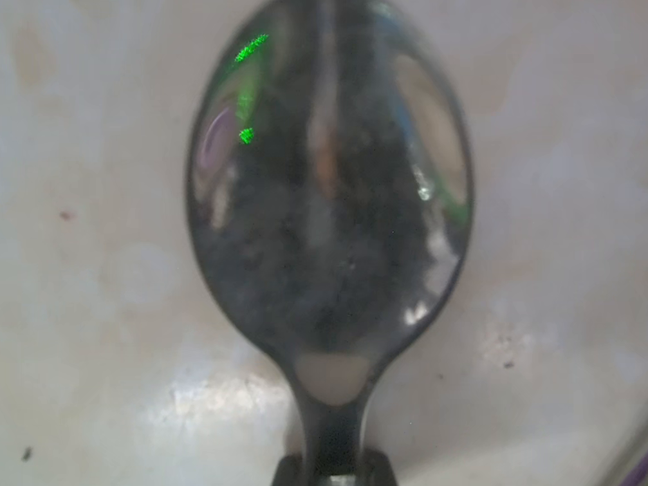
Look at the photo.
<question>Which is at less depth: the spot at pixel (162, 386) or the spot at pixel (93, 6)? Answer in a sentence.</question>
<answer>The spot at pixel (162, 386) and the spot at pixel (93, 6) differ in depth, and the closer of them is the spot at pixel (93, 6).</answer>
<question>So how far away from us is the spot at pixel (455, 240) in this picture? Answer in a sentence.</question>
<answer>The spot at pixel (455, 240) appears at a camera distance of 7.2 cm.</answer>
<question>Depth reading at the spot at pixel (435, 16)? Answer in a sentence.</question>
<answer>In camera coordinates, the spot at pixel (435, 16) has a depth of 6.3 cm.</answer>
